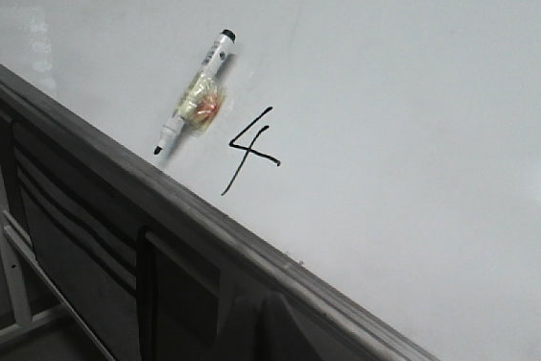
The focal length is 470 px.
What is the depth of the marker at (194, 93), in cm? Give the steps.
Physical span: about 13.0 cm
Endpoints: (158, 153), (231, 32)
Span in the image = sqrt((231 - 158)^2 + (153 - 32)^2) = 141 px
Depth = focal length * physical span / span in the image = 470 * 13.0 / 141 = 43.3 cm
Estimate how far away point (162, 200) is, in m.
0.408
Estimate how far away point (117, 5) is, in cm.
57.8
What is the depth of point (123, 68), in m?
0.519
